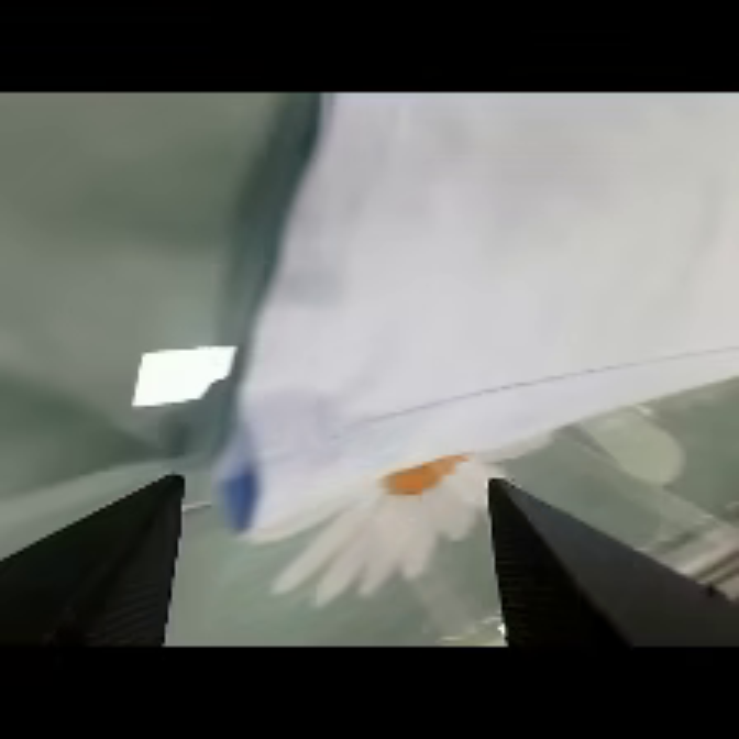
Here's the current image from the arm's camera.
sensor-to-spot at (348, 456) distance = 8 inches
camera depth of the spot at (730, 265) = 11 inches
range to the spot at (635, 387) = 11 inches
